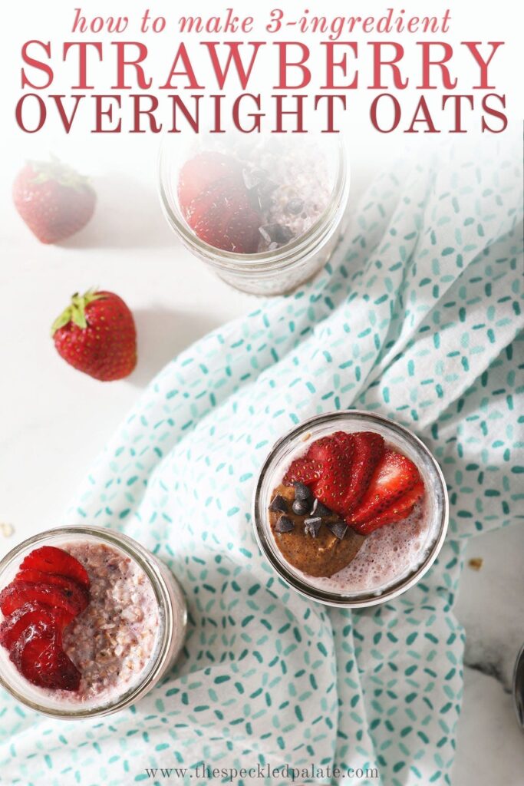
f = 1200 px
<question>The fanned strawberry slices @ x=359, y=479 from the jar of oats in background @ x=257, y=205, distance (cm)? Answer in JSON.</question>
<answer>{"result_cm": 11.9}</answer>
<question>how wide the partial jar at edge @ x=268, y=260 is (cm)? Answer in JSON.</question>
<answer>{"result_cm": 7.4}</answer>
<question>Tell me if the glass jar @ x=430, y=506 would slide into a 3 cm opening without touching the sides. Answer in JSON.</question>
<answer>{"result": false}</answer>
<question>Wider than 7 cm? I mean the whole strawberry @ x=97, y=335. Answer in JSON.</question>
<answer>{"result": false}</answer>
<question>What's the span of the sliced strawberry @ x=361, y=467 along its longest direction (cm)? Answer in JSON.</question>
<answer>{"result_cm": 3.5}</answer>
